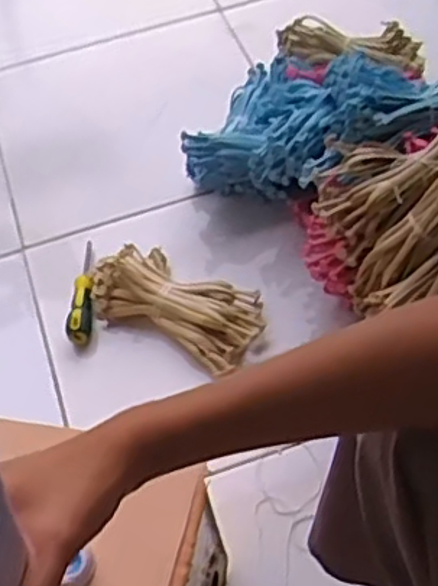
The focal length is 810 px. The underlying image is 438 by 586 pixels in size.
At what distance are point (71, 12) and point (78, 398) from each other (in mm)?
953

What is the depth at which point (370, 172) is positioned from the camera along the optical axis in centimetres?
83.4

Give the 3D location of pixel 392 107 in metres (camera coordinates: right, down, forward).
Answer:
(0.185, -0.195, 0.873)

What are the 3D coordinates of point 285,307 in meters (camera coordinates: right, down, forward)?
(0.094, 0.022, 1.129)

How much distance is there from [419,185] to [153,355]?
367mm

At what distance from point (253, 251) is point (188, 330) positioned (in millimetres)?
226

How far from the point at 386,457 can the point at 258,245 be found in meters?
0.679

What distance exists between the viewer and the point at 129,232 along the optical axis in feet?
3.627

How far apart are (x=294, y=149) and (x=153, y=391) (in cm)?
32.6

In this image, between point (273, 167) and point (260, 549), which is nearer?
point (260, 549)

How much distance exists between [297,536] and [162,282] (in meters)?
0.329

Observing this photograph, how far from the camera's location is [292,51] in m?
1.168

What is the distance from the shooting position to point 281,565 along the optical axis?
761mm

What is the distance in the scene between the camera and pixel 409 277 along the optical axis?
31.99 inches

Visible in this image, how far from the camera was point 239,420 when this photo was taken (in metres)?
0.393

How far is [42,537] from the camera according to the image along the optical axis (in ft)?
1.145

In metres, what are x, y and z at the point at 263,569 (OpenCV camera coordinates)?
(0.044, 0.269, 0.760)

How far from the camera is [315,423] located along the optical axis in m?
0.398

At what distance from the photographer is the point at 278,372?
394 mm
